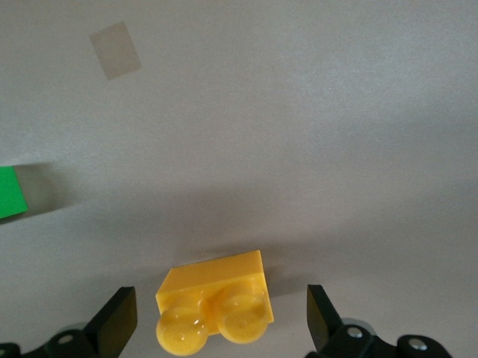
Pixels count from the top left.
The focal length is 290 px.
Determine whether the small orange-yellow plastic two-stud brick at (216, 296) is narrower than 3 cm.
no

